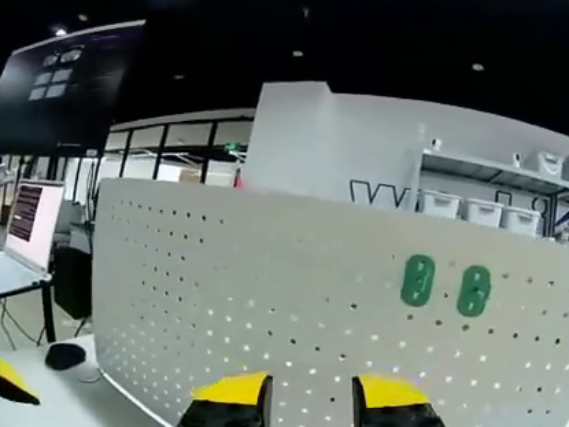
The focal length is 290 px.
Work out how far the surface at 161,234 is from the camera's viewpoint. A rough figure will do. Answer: 0.35 m
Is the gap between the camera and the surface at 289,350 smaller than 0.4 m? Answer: yep
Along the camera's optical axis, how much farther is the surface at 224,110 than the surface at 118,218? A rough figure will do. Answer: 3.55 m
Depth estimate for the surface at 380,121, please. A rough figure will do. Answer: 2.57 m
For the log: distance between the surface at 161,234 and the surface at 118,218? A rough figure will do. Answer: 0.11 m
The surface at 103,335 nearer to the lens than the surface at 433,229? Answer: nope
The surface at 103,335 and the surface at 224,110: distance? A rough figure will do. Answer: 3.96 m
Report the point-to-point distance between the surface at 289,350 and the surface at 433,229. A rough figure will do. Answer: 0.18 m
